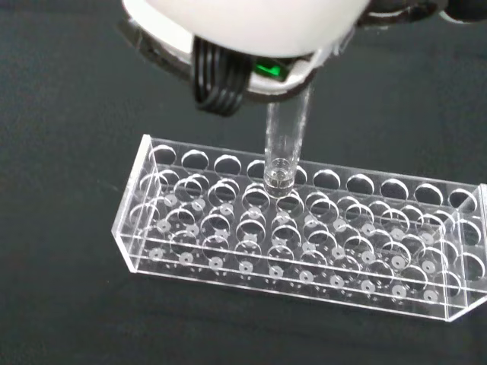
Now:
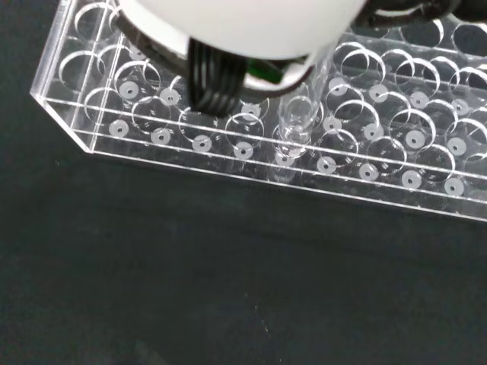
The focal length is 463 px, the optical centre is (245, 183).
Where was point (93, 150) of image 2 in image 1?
[137, 269]
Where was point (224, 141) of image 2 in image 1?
[233, 259]
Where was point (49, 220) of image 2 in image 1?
[104, 322]
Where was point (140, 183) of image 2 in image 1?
[170, 293]
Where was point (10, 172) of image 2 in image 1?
[76, 287]
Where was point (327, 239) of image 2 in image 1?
[309, 332]
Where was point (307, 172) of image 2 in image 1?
[291, 282]
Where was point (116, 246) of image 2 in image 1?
[153, 341]
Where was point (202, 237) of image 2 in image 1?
[216, 333]
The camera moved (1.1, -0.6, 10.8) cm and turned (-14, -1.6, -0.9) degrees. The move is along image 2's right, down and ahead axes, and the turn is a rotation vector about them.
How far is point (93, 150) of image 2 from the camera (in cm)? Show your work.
Same point in image 1: (137, 269)
Lens distortion: small
With the camera's turn undone = (137, 269) rotated by (14, 1.6, 0.9) degrees = (152, 153)
Shift in x = 152 - 93 = 59 px
Pixels from centre = 152 - 245 = -93 px
Depth = (focal length * move right - pixels from centre * move ahead) / shift = (463 * 1.1 - (-93) * 10.8) / 59 = (509.3 - (-1004.4)) / 59 = 1513.7 / 59 = 25.7 cm
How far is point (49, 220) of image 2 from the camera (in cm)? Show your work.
Same point in image 1: (104, 322)
Lens distortion: small
With the camera's turn undone = (104, 322) rotated by (14, 1.6, 0.9) degrees = (122, 202)
Shift in x = 122 - 49 = 73 px
Pixels from centre = 122 - 245 = -123 px
Depth = (focal length * move right - pixels from centre * move ahead) / shift = (463 * 1.1 - (-123) * 10.8) / 73 = (509.3 - (-1328.4)) / 73 = 1837.7 / 73 = 25.2 cm
